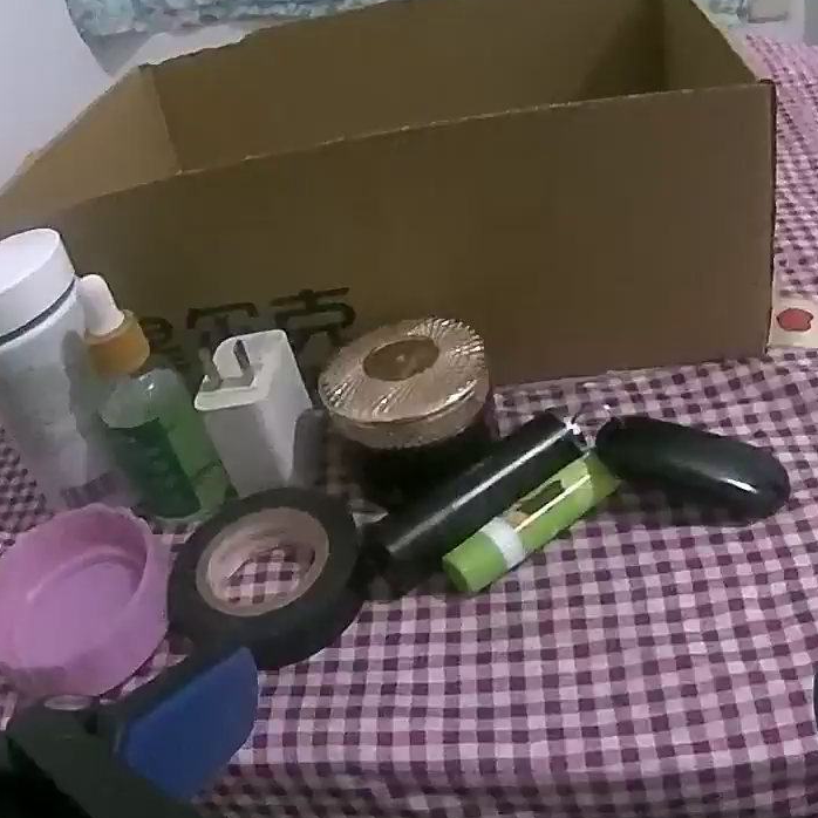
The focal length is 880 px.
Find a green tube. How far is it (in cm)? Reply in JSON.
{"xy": [551, 508], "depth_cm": 27.3}
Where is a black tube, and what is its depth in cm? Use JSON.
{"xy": [407, 545], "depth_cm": 26.3}
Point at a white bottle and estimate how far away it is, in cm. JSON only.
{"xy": [9, 301], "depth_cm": 24.8}
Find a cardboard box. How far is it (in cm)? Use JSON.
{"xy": [544, 164], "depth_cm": 28.3}
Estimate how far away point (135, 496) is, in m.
0.317
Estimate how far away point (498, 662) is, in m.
0.248
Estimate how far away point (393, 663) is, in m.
0.252
